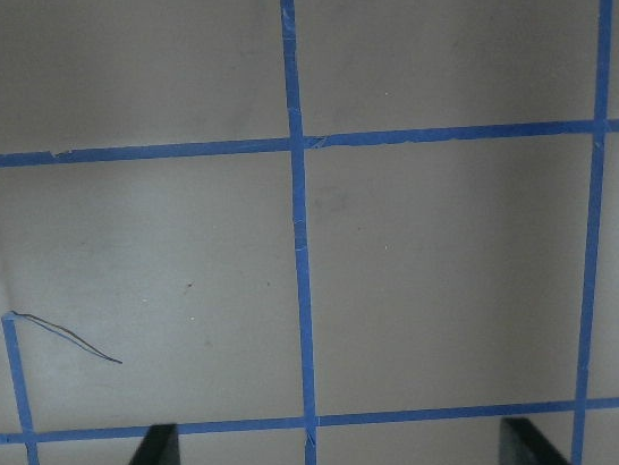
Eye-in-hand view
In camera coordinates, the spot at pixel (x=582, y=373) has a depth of 46.5 cm.
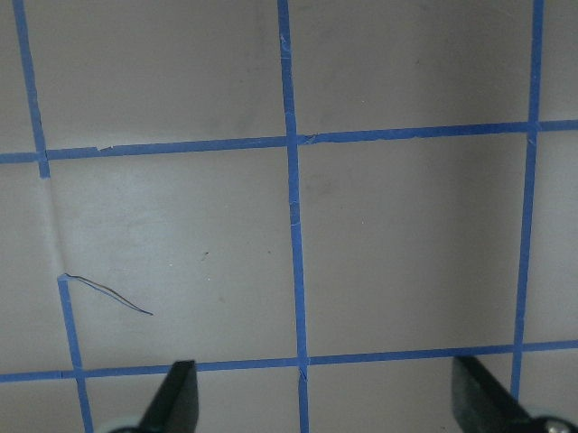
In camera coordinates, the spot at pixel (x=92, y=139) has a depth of 41.2 cm.
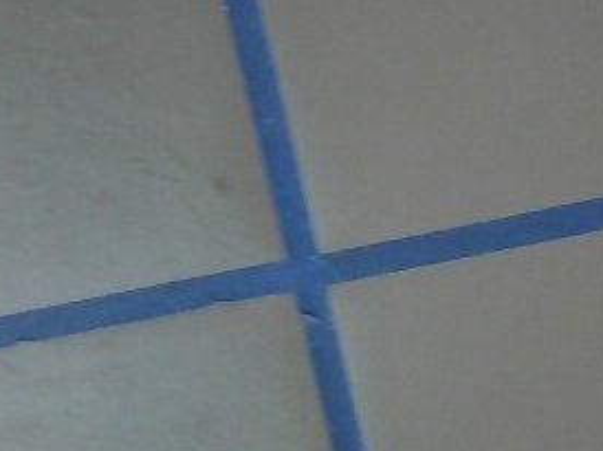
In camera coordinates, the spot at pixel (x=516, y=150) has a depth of 29.7 cm.
